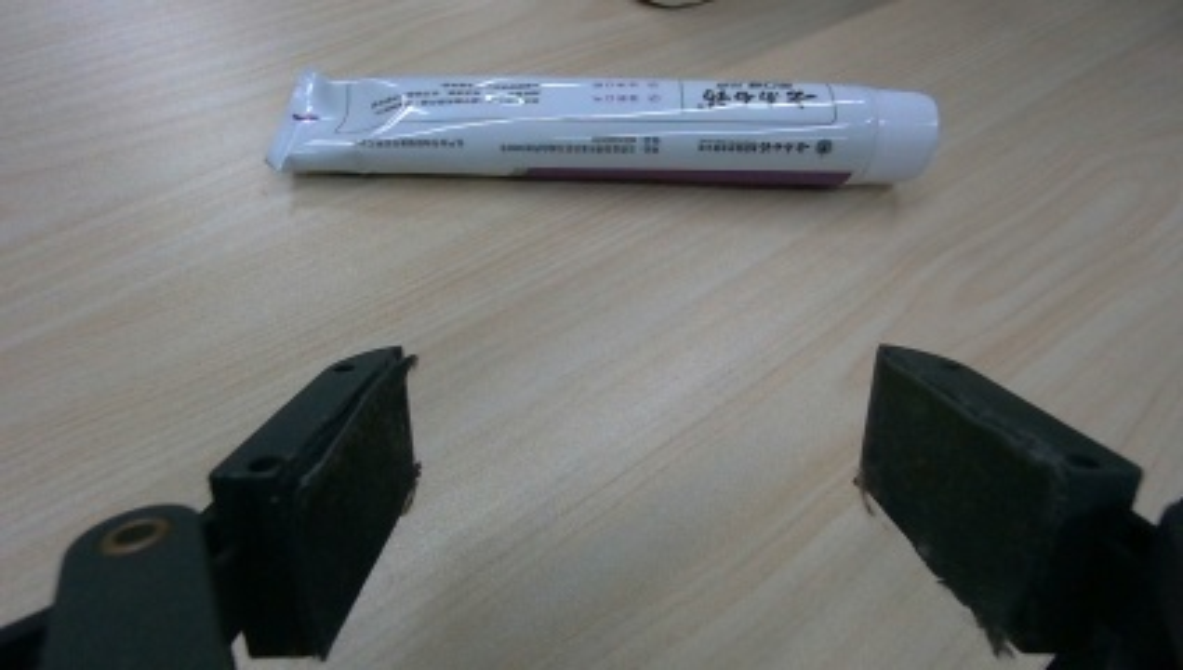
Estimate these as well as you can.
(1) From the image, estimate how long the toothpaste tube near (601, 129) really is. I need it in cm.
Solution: 20.1 cm
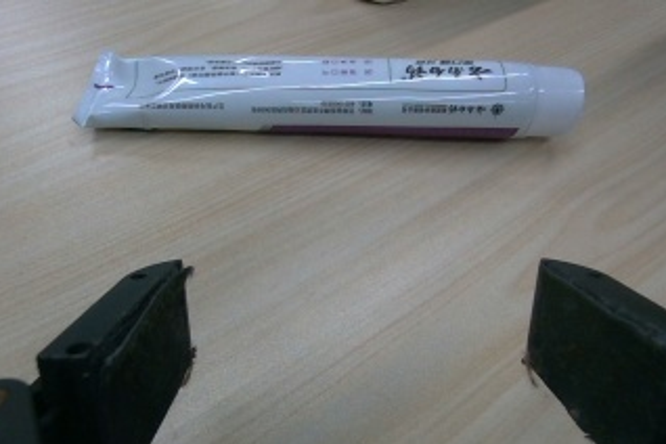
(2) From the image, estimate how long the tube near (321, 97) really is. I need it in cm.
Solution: 20.0 cm
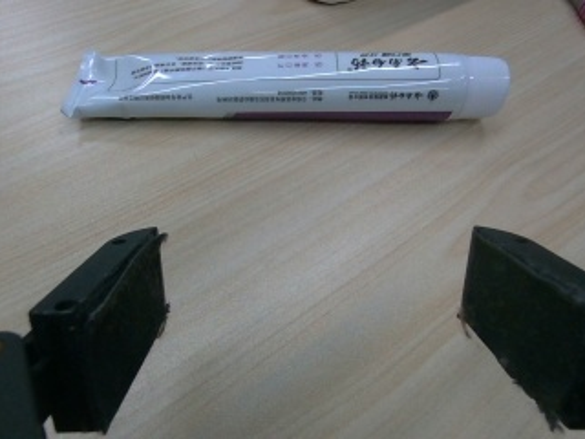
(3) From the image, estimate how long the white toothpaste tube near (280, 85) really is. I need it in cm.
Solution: 19.9 cm
